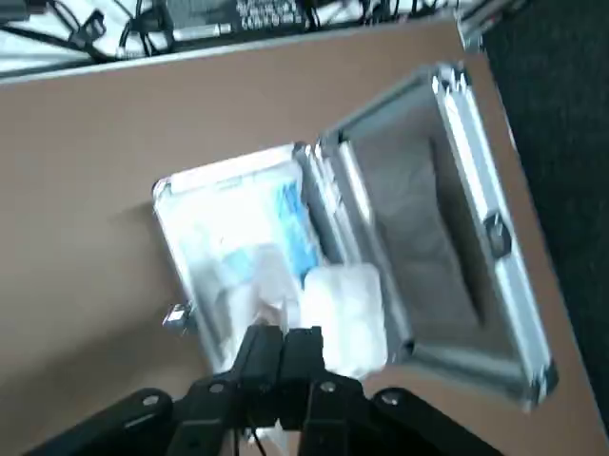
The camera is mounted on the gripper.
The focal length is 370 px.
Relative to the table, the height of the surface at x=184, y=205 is 9.7cm.
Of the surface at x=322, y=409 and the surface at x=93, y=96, the surface at x=322, y=409 is higher.
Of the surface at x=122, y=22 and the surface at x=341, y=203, the surface at x=122, y=22 is lower.
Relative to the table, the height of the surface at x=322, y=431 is 37.8cm.
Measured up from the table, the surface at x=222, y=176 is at 10.3cm.
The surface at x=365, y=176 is 13.9cm above the table.
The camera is 45.5cm above the table.
